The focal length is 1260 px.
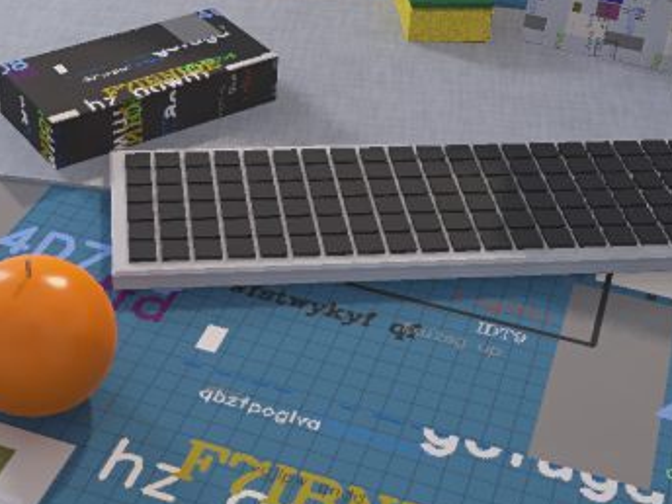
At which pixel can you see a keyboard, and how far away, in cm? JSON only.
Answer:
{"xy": [454, 211], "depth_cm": 77.9}

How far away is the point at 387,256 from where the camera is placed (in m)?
0.740

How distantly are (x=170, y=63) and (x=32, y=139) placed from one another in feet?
0.356

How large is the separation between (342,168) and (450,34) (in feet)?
0.746

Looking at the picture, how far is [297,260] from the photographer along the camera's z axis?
0.730m

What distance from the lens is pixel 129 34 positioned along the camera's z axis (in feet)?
2.915

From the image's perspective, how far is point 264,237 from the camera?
74.5cm

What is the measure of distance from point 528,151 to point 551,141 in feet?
0.086

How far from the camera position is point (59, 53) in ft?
2.819

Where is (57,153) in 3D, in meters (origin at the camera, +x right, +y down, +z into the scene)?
(-0.179, -0.064, 0.804)

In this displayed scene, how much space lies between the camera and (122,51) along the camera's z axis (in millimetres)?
867

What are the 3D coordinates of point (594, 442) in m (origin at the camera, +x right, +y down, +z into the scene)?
(0.132, 0.097, 0.655)

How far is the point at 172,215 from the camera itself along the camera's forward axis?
75.1 centimetres

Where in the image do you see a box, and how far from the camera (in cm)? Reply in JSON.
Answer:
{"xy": [135, 86], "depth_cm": 83.0}

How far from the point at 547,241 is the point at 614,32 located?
0.277m

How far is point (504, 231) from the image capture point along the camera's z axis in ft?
2.505
